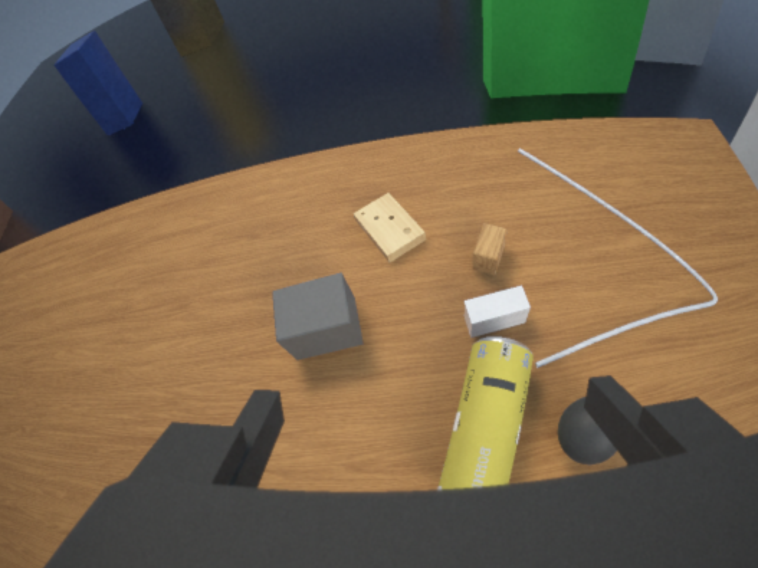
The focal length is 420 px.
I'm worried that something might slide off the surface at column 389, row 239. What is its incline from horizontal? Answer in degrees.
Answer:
0
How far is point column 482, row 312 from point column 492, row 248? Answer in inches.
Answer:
2.7
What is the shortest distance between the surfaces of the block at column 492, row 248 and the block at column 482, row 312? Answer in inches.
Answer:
1.3
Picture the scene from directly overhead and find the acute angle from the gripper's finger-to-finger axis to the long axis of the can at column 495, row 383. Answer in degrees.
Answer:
73
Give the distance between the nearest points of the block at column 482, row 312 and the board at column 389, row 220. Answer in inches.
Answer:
3.7
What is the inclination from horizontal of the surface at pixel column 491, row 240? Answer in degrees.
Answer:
0
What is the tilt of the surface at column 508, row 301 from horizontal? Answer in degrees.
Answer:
0
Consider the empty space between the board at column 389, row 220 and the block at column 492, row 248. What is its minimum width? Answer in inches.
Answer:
2.2
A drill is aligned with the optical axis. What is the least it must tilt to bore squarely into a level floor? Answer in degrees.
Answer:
30
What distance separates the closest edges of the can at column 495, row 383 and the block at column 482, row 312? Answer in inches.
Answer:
0.6
